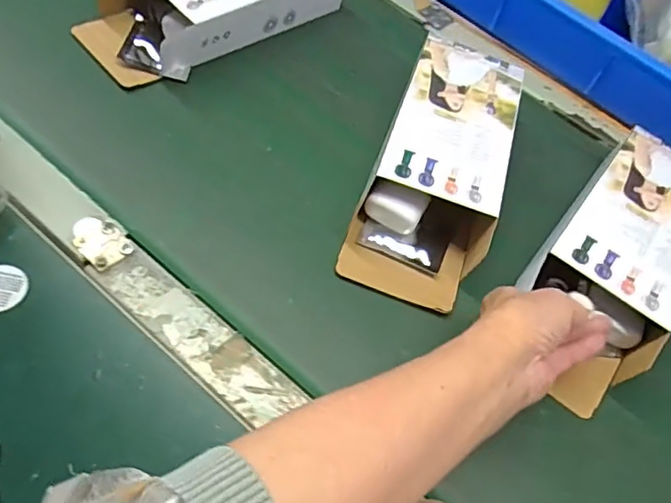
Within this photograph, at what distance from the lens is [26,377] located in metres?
0.346

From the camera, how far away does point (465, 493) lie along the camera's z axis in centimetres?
36.4

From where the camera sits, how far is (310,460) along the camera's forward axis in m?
0.231

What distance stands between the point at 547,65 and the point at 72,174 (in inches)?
18.62

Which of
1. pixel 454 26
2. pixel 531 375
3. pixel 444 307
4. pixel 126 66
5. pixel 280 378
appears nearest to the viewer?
pixel 531 375

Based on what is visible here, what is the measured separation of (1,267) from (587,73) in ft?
1.794

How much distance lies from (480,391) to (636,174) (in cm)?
29.8

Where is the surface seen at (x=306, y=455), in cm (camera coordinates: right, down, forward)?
(-1.2, 8.2, 23.1)

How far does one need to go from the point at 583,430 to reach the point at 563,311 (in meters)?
0.118

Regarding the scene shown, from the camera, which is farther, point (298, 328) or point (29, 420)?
point (298, 328)

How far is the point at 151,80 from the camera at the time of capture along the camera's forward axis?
508 mm

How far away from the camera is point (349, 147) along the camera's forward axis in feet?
1.791

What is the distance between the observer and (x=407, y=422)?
25.8 centimetres

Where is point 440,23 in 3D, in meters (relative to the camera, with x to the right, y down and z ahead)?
(0.116, -0.252, 0.634)

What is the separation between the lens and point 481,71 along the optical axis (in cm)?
51.9

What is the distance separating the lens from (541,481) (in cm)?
38.0

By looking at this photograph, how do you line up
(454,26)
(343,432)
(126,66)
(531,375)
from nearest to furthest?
(343,432), (531,375), (126,66), (454,26)

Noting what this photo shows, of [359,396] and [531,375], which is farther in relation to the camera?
[531,375]

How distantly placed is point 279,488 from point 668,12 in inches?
25.65

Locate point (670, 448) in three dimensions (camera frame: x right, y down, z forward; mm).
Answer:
(239, 140, 410)

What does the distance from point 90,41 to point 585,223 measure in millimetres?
452

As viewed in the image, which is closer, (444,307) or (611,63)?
(444,307)

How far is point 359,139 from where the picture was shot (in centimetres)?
55.1
